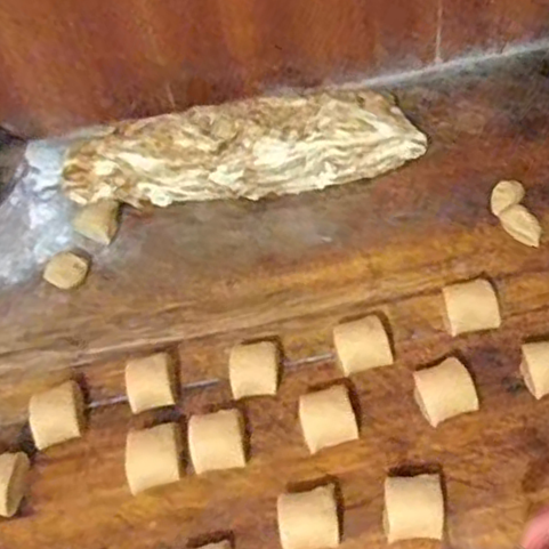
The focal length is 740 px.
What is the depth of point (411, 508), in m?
0.68
